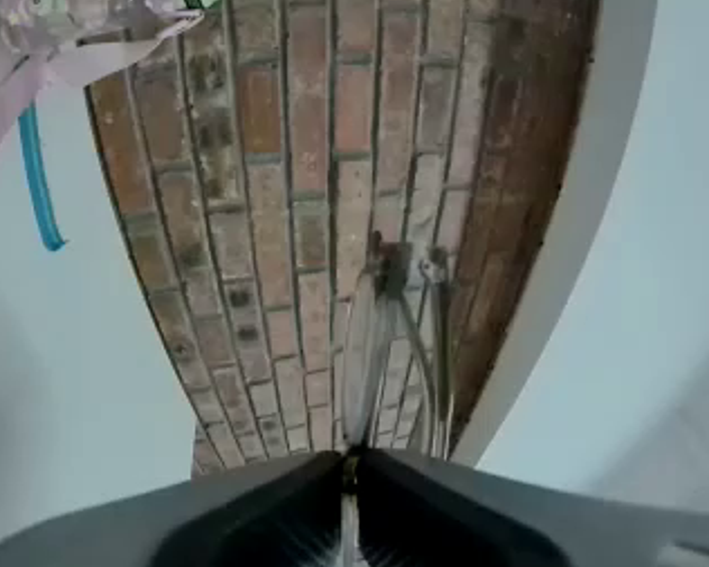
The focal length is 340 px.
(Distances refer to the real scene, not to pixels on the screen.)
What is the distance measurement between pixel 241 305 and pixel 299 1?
1.430 ft

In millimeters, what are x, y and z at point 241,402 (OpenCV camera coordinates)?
(-238, 250, 668)

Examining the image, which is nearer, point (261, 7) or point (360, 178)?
point (261, 7)

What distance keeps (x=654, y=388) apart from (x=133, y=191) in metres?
1.355

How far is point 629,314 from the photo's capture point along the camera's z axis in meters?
0.573

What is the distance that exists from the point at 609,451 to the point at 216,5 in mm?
1662

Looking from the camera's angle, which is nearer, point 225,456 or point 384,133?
point 384,133

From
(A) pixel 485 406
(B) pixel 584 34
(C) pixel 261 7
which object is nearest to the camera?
(C) pixel 261 7

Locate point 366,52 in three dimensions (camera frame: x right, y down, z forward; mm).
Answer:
(15, -288, 376)

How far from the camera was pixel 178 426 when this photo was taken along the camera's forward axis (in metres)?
0.539

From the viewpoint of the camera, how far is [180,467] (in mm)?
512

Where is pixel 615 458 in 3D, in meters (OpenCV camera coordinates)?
(1.094, 0.728, 1.110)

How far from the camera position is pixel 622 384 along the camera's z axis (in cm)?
75.4

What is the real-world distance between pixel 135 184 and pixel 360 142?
11.81 inches

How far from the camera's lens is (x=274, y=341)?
59.8cm

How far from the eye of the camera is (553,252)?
1.821 ft

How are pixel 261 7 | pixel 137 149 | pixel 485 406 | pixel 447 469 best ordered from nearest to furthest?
pixel 447 469
pixel 261 7
pixel 137 149
pixel 485 406

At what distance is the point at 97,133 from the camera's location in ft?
1.096

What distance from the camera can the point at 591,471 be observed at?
1.155 metres

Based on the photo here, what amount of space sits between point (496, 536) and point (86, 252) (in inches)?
16.74

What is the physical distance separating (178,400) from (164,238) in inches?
12.21

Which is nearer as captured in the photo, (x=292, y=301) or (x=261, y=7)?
(x=261, y=7)

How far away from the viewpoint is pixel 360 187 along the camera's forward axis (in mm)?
476
